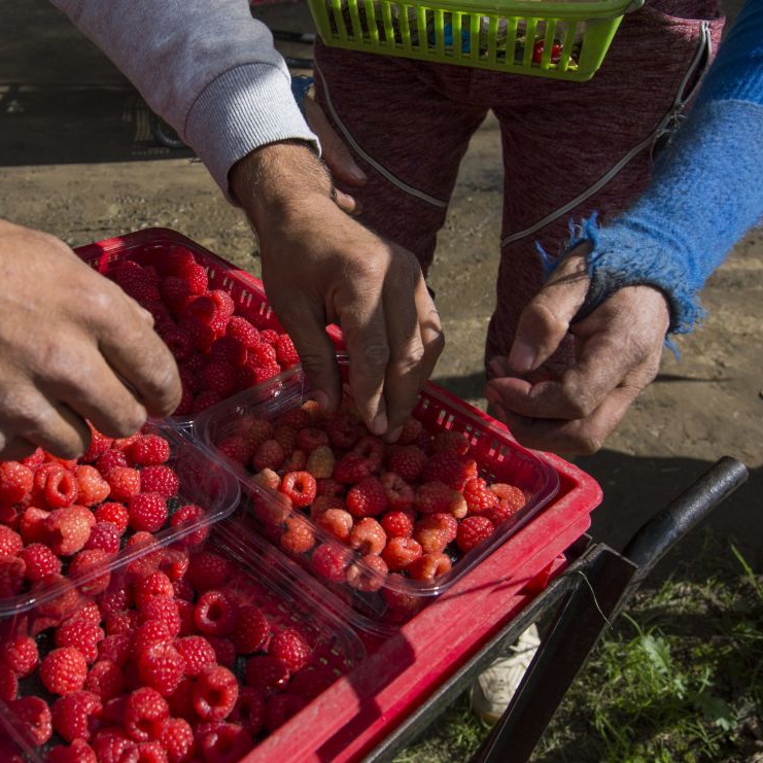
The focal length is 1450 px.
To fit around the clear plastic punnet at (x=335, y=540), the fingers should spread 12 cm.
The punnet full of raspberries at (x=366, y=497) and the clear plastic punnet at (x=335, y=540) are 3 cm apart.
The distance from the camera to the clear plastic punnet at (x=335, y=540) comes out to 69 cm.
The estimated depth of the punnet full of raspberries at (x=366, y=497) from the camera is 70 cm.
